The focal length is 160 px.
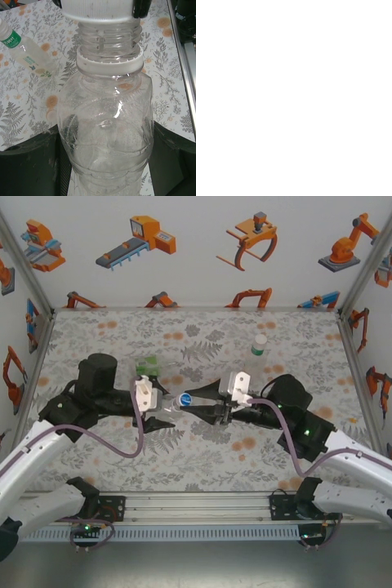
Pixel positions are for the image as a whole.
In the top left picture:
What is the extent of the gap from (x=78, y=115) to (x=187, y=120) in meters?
0.347

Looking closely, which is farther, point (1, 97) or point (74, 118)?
point (1, 97)

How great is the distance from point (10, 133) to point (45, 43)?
32.5cm

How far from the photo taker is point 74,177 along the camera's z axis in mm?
387

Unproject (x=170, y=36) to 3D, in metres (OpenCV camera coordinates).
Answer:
(0.206, -0.175, 0.440)

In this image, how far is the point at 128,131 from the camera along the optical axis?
7.9 centimetres

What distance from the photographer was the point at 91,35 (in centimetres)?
6.8

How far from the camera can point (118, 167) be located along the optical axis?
8.5 centimetres

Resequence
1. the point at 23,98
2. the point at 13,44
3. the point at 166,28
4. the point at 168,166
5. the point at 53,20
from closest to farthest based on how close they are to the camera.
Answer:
the point at 168,166, the point at 13,44, the point at 166,28, the point at 23,98, the point at 53,20

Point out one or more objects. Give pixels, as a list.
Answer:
- clear bottle (106, 123)

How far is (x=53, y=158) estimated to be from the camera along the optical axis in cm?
8.8

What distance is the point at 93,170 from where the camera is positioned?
0.086m

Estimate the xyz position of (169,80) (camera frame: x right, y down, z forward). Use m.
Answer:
(0.183, -0.045, 0.398)

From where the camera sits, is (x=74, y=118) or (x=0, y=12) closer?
(x=74, y=118)

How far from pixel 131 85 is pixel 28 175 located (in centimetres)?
5.8

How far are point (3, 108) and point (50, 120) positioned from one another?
18.9 cm

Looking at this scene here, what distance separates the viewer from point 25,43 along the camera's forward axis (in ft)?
1.335

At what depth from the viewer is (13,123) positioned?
50.4 centimetres
